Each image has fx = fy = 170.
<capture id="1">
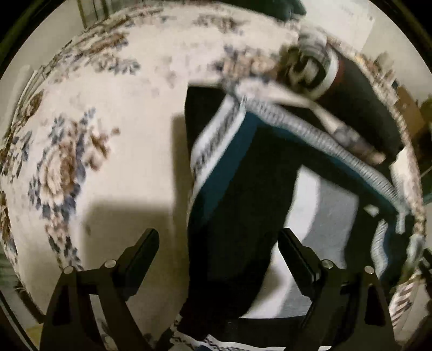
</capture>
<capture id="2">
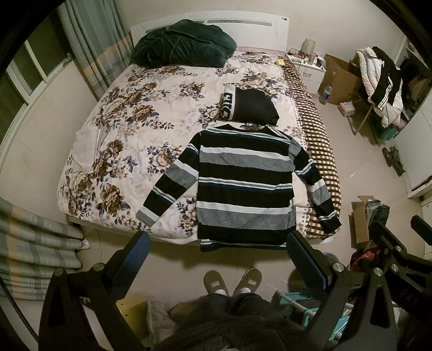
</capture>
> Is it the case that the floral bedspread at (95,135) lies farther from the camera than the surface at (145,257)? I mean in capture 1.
yes
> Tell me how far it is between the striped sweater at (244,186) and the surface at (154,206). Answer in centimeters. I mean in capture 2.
~40.0 centimeters
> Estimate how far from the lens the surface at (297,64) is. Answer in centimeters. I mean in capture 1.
It's about 18.1 centimeters away.
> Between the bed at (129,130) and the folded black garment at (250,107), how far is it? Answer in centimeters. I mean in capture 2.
Close to 69.6 centimeters.
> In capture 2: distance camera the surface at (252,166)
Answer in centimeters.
Its depth is about 70.4 centimeters.
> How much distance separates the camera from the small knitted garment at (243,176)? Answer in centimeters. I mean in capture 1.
That's 15.0 centimeters.
